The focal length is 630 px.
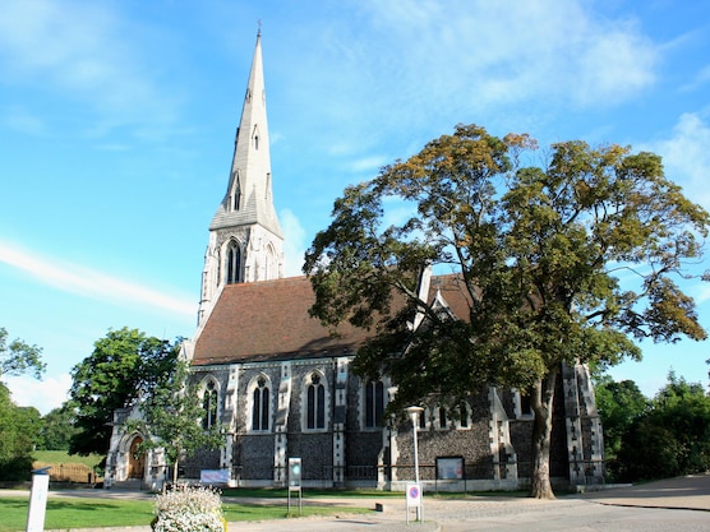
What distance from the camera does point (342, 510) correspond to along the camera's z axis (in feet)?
65.6

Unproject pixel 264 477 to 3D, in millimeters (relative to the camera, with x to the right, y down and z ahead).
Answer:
(-4884, 11508, 34220)

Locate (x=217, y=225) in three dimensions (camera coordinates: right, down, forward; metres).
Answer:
(-12.26, -3.65, 56.39)

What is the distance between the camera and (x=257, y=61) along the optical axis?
61435 millimetres

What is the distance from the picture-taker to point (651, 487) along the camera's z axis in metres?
25.0

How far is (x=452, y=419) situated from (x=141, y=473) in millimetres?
21774

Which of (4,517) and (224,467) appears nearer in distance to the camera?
(4,517)

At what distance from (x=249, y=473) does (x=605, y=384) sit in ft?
137

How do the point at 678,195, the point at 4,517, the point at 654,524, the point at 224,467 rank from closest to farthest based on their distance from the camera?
1. the point at 654,524
2. the point at 4,517
3. the point at 678,195
4. the point at 224,467

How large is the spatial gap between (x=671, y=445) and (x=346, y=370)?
16657 mm

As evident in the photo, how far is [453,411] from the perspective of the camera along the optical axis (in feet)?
80.7

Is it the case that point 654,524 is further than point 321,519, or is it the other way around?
point 321,519

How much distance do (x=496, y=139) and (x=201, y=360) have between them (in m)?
23.3

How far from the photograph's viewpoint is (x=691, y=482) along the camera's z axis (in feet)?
87.1

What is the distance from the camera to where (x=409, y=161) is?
22983 millimetres

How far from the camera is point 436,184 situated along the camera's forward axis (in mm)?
23355

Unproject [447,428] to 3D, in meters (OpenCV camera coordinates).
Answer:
(4.37, 7.66, 29.60)

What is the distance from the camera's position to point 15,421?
38.7 meters

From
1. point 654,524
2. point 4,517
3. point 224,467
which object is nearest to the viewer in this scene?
point 654,524

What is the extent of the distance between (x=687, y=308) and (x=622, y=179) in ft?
17.9

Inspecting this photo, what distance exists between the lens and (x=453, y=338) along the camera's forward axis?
74.2 feet

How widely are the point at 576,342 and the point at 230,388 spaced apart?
21.6 meters

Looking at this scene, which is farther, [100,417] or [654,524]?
[100,417]
